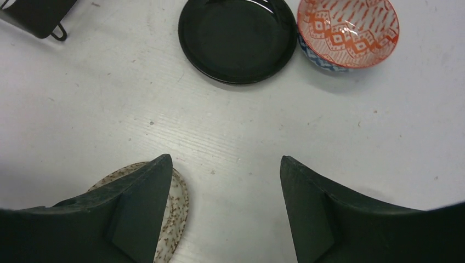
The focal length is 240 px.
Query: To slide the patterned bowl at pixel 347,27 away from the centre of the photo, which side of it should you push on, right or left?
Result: left
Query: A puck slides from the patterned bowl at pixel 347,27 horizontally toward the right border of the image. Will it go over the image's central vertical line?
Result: no
